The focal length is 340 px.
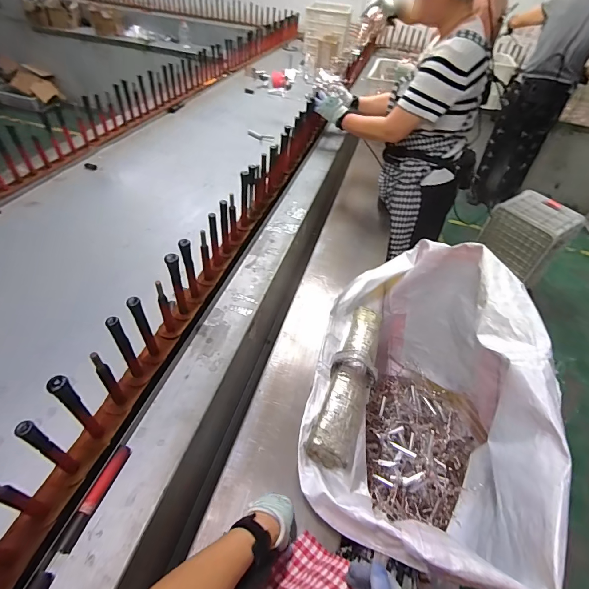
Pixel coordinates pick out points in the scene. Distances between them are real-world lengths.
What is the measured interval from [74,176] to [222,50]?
122.7 centimetres

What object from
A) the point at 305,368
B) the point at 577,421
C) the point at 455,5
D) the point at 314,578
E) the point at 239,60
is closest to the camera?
the point at 314,578

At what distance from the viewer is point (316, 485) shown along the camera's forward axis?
2.050 feet

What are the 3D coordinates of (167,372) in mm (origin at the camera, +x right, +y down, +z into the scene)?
(-225, 137, 608)

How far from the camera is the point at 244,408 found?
75.9 cm

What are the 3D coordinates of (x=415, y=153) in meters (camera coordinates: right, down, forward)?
(0.438, -0.510, 1.238)

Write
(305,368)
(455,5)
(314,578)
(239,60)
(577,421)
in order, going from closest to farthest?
(314,578) → (305,368) → (455,5) → (577,421) → (239,60)

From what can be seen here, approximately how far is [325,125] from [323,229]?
0.581 meters

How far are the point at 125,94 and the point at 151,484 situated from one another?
4.192ft

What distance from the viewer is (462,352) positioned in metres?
1.087

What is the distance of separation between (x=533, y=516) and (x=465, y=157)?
111.3 cm

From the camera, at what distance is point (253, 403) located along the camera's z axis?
0.772 m

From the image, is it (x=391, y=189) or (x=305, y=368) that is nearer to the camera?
(x=305, y=368)

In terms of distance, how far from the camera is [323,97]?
127.1 centimetres

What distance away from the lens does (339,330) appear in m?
0.907

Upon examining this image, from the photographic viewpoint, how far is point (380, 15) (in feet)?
5.147

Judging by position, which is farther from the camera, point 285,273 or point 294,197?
point 294,197

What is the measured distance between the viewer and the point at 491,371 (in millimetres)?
773

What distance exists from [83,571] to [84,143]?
3.767 ft

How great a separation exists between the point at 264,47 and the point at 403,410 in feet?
7.619

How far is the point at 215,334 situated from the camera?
0.677 metres

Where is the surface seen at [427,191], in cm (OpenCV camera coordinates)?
(48.8, -37.9, 126.0)

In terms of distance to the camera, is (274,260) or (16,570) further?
(274,260)
